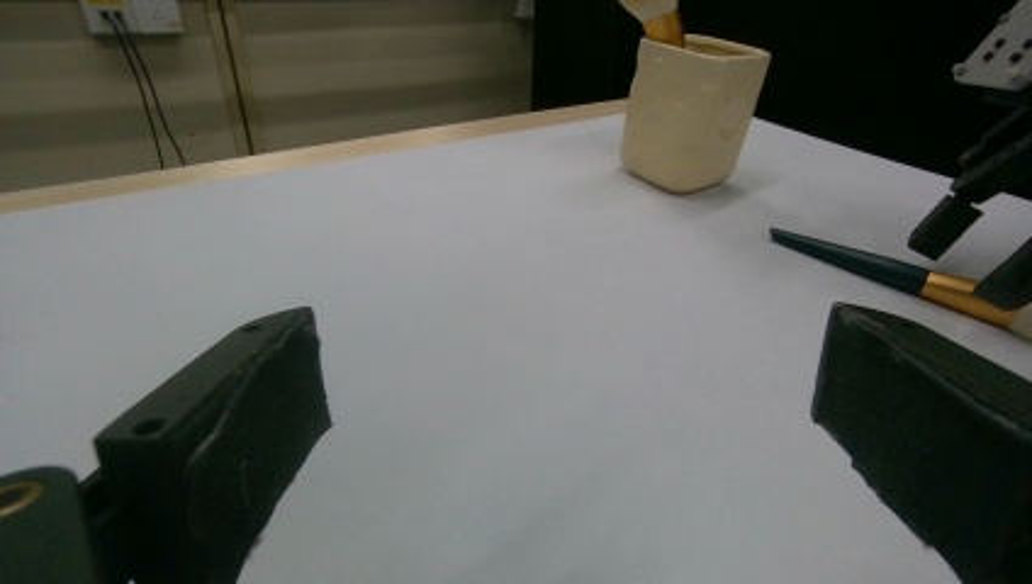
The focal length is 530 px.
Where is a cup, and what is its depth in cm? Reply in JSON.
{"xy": [697, 83], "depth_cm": 38.6}
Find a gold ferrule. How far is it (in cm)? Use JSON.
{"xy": [948, 288], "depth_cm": 32.3}
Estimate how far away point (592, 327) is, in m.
0.28
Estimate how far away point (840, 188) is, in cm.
48.0
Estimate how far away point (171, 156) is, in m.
1.29
